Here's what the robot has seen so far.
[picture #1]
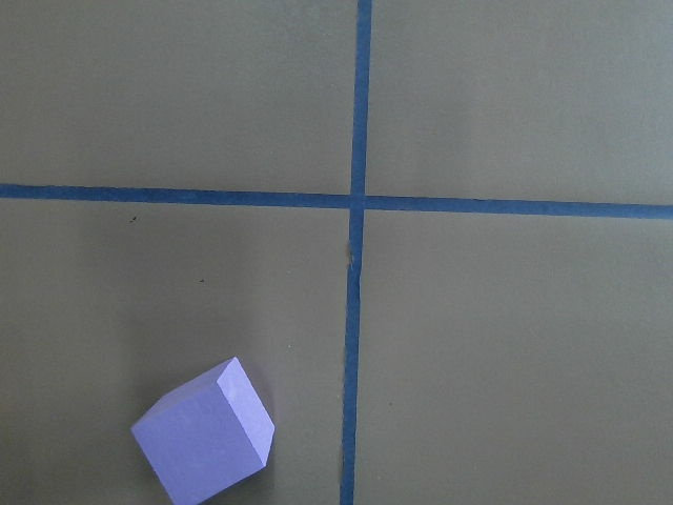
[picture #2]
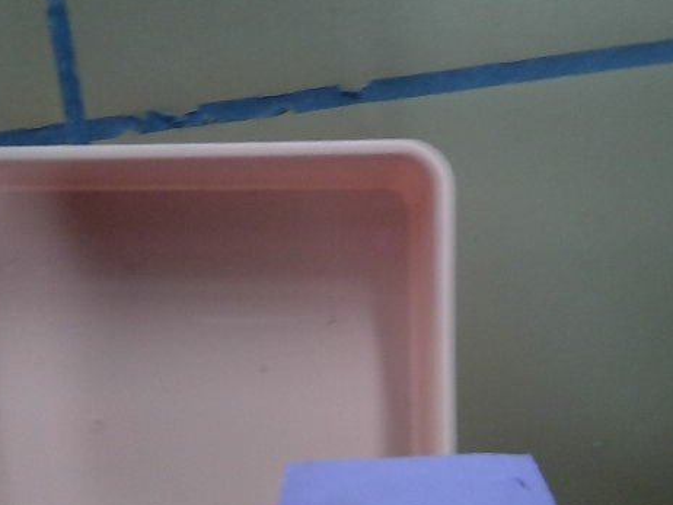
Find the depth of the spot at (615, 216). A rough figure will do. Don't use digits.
twelve inches
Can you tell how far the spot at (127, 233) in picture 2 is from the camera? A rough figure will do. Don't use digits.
thirteen inches
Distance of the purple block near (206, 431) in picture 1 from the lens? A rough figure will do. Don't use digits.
eleven inches
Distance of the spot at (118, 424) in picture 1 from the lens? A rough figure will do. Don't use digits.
fourteen inches
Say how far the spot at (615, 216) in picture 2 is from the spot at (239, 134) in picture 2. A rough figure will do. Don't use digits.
seven inches
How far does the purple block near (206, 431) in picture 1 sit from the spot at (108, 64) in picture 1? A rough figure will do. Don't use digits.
ten inches
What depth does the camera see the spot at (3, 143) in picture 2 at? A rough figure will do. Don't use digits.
thirteen inches
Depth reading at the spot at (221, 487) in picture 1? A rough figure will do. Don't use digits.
twelve inches
